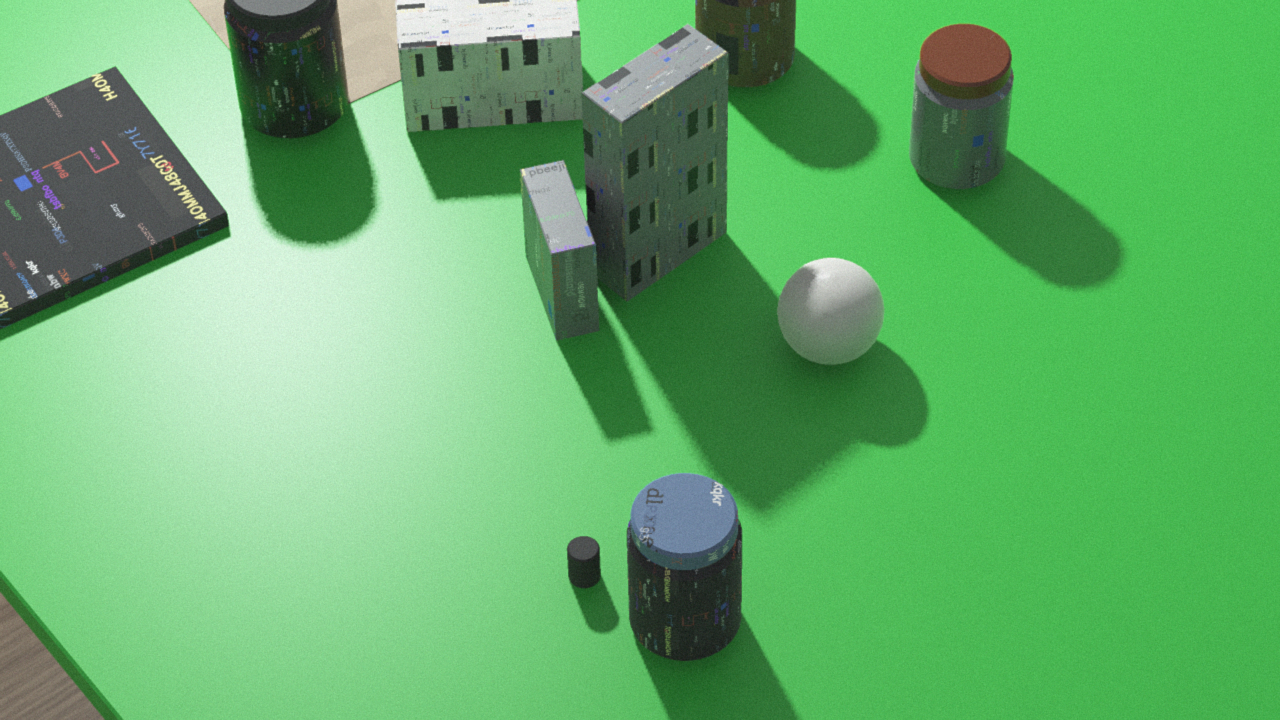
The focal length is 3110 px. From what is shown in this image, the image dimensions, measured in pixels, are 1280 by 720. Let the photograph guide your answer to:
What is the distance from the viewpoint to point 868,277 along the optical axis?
6.334ft

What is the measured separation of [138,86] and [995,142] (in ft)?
1.926

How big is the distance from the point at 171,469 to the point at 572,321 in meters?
0.267

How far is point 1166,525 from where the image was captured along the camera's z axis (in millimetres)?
1872

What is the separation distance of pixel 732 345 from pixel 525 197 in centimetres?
16.1

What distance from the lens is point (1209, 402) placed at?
1934 millimetres

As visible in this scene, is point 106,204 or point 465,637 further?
point 106,204

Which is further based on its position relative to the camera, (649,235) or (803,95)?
(803,95)

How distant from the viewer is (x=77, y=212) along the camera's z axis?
2037mm

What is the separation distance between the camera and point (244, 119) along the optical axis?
6.885 ft

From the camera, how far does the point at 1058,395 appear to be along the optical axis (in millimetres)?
1939

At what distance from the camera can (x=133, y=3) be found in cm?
218.6

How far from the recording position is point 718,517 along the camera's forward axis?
1.751 meters

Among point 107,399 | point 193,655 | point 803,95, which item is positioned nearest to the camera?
point 193,655

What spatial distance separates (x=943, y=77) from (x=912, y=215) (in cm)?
10.4

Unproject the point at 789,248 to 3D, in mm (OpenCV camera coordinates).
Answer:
(97, -73, 2024)

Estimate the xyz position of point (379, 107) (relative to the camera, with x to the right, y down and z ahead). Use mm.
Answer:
(-177, -172, 2115)
